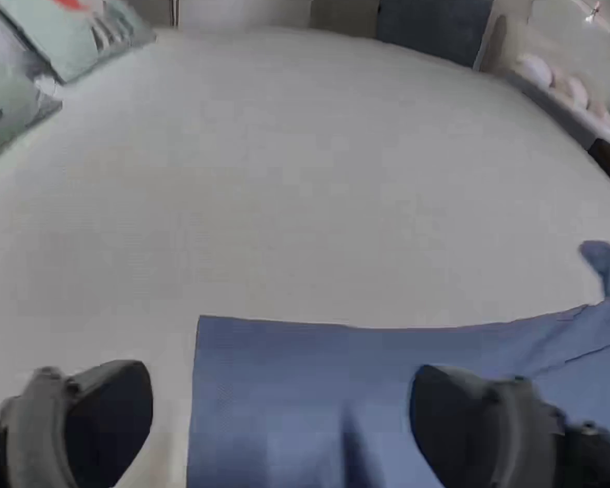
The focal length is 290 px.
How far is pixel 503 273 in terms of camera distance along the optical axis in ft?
0.847

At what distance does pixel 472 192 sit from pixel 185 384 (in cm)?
37.3

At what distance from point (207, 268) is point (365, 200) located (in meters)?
0.169

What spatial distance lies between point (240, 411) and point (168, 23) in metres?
2.579

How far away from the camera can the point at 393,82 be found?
58.2 cm

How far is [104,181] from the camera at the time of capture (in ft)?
0.862

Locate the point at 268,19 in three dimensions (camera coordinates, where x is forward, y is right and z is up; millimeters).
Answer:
(1928, -267, 1819)

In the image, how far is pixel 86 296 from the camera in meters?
0.183

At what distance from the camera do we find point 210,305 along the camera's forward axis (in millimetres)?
200

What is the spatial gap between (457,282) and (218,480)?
0.239m

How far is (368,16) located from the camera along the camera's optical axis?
1316 mm

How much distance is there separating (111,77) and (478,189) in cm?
69.9

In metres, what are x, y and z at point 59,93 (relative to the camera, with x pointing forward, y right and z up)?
(0.408, -0.498, 0.308)

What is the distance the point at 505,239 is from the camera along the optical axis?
291 mm

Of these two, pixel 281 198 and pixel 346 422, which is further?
pixel 281 198

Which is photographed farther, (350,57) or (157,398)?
(350,57)

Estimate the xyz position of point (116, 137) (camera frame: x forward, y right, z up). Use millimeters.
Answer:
(319, -246, 140)

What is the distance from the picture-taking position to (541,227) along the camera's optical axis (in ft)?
1.054

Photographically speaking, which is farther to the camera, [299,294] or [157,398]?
[299,294]

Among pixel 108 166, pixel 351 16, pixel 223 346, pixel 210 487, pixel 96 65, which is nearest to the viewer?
pixel 210 487

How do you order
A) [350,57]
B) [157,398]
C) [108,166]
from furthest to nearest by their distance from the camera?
1. [350,57]
2. [108,166]
3. [157,398]

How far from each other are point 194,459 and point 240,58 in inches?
27.45

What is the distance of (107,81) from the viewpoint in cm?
44.5
